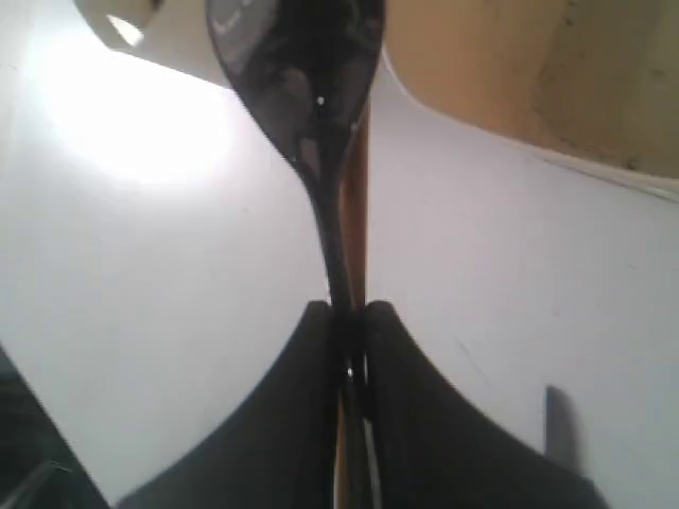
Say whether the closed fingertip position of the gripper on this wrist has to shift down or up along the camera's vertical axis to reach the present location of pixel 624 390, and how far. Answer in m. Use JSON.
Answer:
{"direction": "down", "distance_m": 0.050}

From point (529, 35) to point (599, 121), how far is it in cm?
6.7

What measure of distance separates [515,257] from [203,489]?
29.3cm

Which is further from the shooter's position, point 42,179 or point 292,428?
point 42,179

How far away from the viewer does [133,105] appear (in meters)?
0.673

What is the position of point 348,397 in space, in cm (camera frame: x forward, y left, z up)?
(10.3, -0.2, -3.3)

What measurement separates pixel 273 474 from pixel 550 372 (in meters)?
0.274

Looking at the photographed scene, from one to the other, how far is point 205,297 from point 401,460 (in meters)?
0.475

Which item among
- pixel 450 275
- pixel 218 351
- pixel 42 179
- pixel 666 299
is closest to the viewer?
pixel 666 299

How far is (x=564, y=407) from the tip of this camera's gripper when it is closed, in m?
0.223

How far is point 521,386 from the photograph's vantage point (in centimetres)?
31.0

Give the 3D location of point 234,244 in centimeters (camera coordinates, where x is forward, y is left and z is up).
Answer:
(50.7, 10.0, -1.3)

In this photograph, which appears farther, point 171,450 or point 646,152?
point 171,450

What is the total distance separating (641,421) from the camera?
0.267 m

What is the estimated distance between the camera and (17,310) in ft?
2.514

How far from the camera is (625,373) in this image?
0.276 m

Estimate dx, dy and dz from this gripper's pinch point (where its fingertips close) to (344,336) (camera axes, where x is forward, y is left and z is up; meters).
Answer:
(-0.013, 0.000, 0.012)

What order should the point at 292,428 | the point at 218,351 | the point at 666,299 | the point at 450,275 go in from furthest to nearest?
1. the point at 218,351
2. the point at 450,275
3. the point at 666,299
4. the point at 292,428

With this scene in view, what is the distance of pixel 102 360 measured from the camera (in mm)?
613

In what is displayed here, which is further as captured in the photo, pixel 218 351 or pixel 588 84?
pixel 218 351

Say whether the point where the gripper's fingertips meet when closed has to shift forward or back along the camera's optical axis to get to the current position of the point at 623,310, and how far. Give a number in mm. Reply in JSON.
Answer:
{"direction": "forward", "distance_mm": 161}

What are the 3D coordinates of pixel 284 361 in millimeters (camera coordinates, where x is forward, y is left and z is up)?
(99, 10, -25)

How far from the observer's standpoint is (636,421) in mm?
269

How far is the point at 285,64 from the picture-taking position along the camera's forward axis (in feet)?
0.312

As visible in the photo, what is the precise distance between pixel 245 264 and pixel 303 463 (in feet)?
1.416

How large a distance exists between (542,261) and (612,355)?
6.3 centimetres

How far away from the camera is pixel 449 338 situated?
0.344 m
